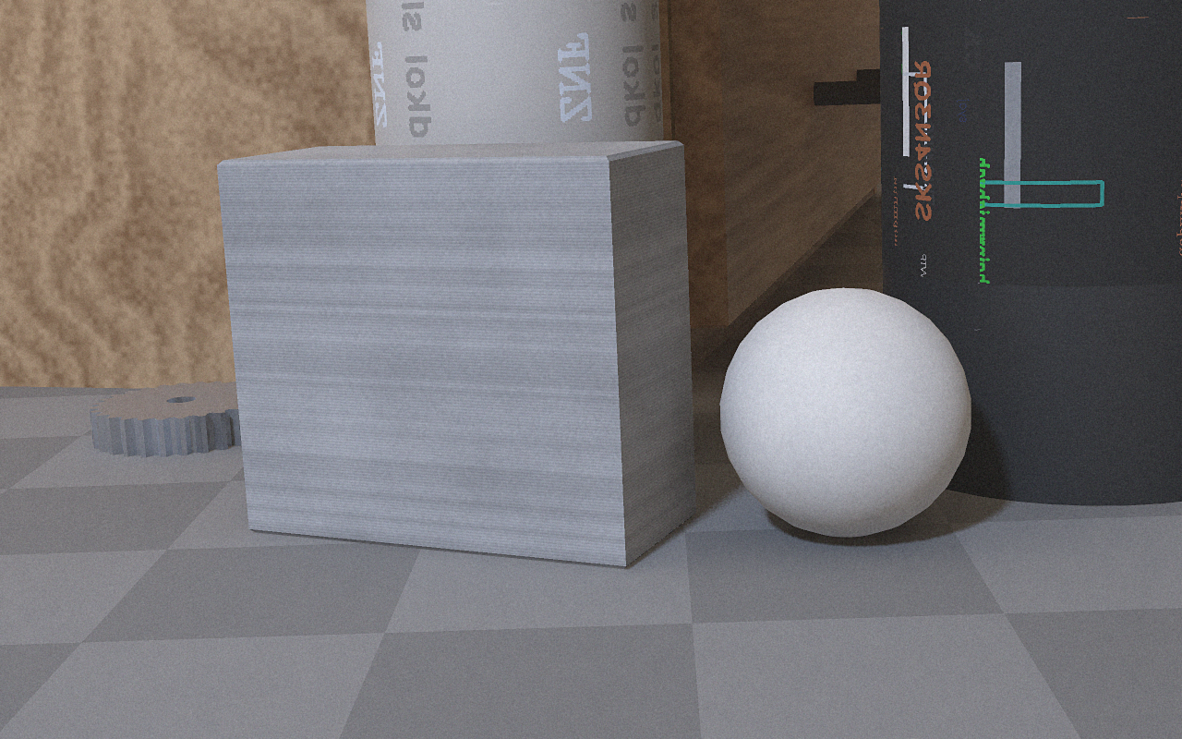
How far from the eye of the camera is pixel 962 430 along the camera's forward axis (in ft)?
0.91

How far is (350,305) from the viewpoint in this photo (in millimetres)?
290

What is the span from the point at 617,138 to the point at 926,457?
0.317 ft

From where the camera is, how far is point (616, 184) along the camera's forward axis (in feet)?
0.88

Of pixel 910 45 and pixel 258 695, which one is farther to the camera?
pixel 910 45

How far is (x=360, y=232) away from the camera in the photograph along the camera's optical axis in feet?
0.94

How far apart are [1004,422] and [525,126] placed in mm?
106

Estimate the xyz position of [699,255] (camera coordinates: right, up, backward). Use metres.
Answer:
(0.027, 0.028, -0.417)

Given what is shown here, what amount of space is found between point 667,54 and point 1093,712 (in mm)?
227

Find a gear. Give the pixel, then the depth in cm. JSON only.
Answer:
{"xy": [168, 420], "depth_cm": 37.0}

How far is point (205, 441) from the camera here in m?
0.37

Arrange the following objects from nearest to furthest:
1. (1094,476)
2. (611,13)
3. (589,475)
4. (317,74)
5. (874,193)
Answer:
(589,475), (1094,476), (611,13), (317,74), (874,193)

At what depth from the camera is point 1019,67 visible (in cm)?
29.1

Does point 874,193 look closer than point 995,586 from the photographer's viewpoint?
No

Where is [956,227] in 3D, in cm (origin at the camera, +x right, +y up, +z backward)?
(6.6, 2.6, -30.5)

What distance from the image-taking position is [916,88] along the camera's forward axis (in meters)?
0.31

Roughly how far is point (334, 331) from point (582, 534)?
0.06m

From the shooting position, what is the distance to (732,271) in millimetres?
423
